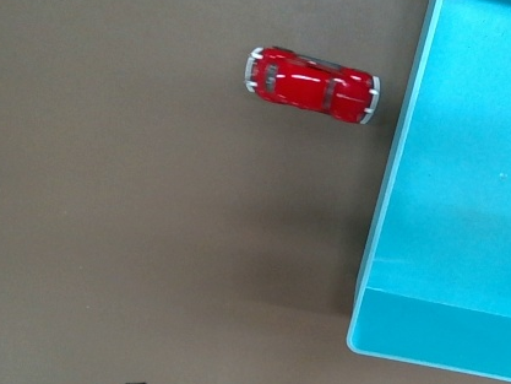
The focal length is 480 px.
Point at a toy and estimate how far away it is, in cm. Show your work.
Pixel: (313, 87)
Opposite edges: (246, 67), (377, 102)
Span in the image = √((377 − 246)² + (102 − 67)²) = 136 px
Real span ≈ 11.9 cm
Distance = focal length × real span ÷ span in the image = 480 × 11.9 ÷ 136 = 42.0 cm
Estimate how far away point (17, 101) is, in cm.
45.3
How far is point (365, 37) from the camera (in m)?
0.419
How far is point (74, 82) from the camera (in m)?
0.444
